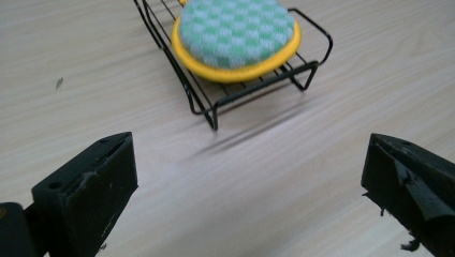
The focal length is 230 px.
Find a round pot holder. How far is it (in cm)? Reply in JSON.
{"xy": [236, 39], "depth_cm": 19.5}
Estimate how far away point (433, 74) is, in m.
0.268
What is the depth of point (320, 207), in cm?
18.8
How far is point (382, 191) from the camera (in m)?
0.079
